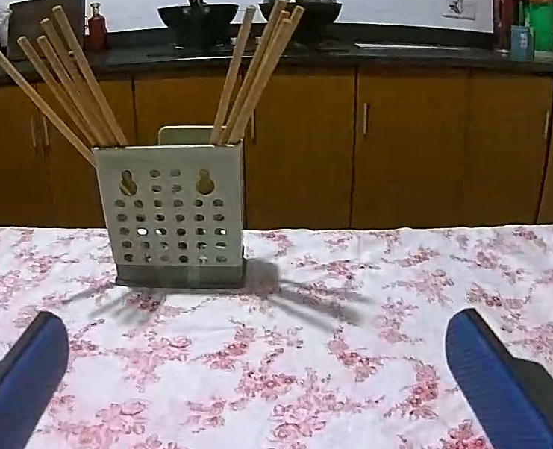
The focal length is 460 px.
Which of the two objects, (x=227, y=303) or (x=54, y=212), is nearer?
(x=227, y=303)

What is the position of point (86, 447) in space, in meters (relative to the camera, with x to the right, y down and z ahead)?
(-0.120, 0.147, 0.254)

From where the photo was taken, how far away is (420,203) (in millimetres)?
1641

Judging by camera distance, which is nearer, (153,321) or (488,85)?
(153,321)

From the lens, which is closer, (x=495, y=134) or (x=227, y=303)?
(x=227, y=303)

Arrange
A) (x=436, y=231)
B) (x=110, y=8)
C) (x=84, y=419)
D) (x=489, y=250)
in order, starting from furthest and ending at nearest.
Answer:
1. (x=110, y=8)
2. (x=436, y=231)
3. (x=489, y=250)
4. (x=84, y=419)

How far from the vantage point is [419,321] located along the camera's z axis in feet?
1.27

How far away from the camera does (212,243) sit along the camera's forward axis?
420mm

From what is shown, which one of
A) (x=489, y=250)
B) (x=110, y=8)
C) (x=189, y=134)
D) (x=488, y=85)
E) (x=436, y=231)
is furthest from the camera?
(x=110, y=8)

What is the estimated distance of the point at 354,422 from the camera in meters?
0.28

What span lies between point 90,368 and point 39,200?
1525 mm

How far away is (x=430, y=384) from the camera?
12.27 inches

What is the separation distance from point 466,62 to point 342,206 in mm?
682

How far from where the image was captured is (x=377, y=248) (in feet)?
1.68

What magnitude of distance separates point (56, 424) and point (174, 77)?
1.35 meters

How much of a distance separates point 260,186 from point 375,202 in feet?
1.39

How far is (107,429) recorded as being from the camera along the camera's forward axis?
0.27 m

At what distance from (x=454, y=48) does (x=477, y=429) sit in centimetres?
192.2

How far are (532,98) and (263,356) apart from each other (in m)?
1.58

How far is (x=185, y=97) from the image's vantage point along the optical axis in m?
1.47

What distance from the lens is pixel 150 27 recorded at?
74.10 inches

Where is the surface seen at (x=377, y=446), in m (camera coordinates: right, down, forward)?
(0.065, 0.142, 0.264)

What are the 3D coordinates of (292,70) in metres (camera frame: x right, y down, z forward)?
(0.054, -0.503, 1.444)
